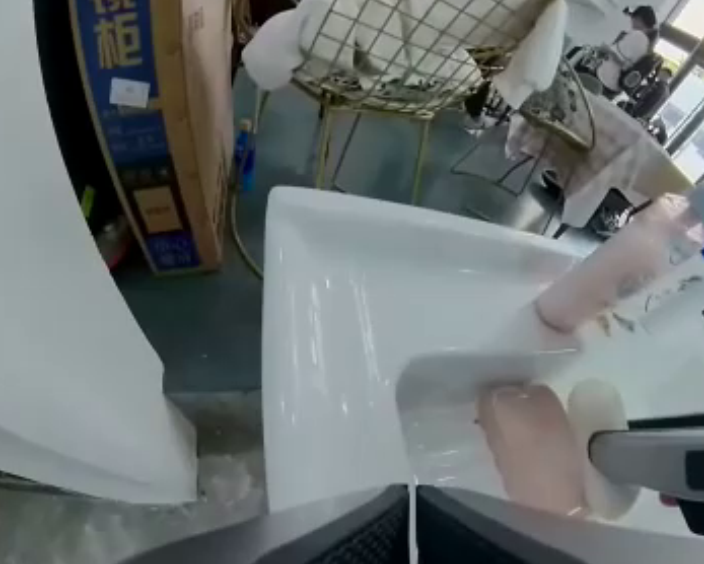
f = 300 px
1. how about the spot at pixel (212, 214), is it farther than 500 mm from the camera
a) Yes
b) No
a
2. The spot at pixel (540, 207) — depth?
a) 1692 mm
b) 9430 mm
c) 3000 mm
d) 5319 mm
a
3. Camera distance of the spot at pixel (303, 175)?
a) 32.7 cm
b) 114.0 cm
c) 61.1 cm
b
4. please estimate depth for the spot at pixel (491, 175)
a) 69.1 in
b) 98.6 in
a
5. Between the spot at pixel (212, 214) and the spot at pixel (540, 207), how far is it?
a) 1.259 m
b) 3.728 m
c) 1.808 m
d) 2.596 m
c
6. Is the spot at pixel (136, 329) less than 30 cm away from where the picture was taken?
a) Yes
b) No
b
